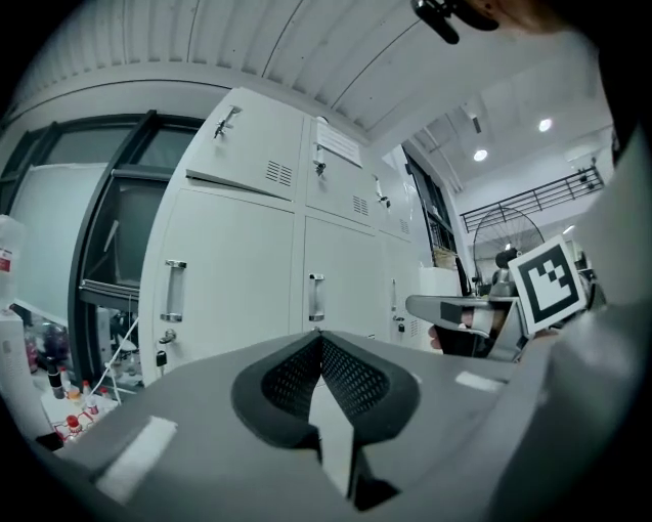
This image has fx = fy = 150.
For the spot at <186, 260> versus the spot at <449, 309>, the deeper object is the spot at <186, 260>.
The spot at <288, 280> and the spot at <186, 260> sit about 20.1 cm from each other.
The z-distance from the camera to the spot at <259, 261> is 29.6 cm.
The segment joining the spot at <268, 359> and the spot at <265, 230> has a length of 28.9 cm.
The estimated distance from the spot at <449, 309> to the spot at <379, 142> is 185.4 cm.
The z-distance from the camera to the spot at <379, 142> is 136.4 cm.
Along the viewing axis, the spot at <265, 230> lies beyond the spot at <268, 359> by 24.6 cm.
The spot at <288, 280> appears at a camera distance of 32.2 cm.
